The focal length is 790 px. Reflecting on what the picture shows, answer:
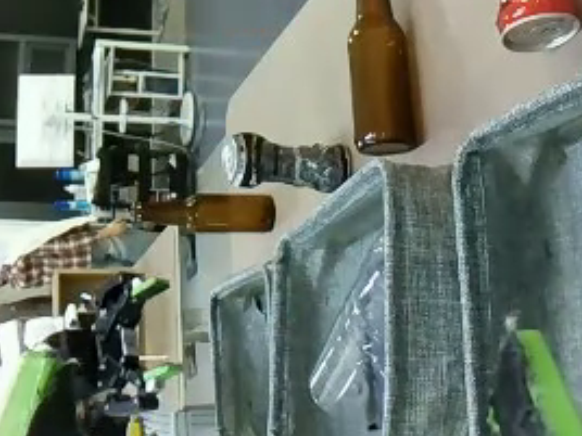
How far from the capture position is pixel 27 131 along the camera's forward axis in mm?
4643

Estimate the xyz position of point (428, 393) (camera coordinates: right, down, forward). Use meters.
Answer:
(0.088, 0.113, 0.492)

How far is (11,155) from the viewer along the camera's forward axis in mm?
5583

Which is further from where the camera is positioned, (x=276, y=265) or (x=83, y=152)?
(x=83, y=152)

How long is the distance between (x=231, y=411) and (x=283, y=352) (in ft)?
1.079

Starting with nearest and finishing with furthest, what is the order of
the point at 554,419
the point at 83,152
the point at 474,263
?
the point at 554,419 < the point at 474,263 < the point at 83,152

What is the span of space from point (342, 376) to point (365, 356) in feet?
0.107

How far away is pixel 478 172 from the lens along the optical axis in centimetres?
46.0

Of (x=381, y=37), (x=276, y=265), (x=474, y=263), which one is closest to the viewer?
(x=474, y=263)

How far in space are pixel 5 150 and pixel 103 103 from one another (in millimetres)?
1381

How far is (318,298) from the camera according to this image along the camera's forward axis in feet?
2.589

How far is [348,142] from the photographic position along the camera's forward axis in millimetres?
830

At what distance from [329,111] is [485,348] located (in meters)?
0.480

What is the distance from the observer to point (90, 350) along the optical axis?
0.808m

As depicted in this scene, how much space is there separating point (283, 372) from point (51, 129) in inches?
166.95

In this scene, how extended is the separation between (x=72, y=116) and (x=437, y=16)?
171.75 inches

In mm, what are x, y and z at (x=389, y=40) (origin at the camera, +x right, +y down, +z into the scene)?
(88, -157, 682)

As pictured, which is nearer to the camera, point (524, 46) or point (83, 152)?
point (524, 46)

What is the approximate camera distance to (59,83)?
15.653 feet

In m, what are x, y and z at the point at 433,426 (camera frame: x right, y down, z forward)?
(0.092, 0.135, 0.491)

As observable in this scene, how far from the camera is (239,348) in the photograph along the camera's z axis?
107.0 centimetres

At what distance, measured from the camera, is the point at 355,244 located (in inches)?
30.03

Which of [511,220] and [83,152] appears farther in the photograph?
[83,152]
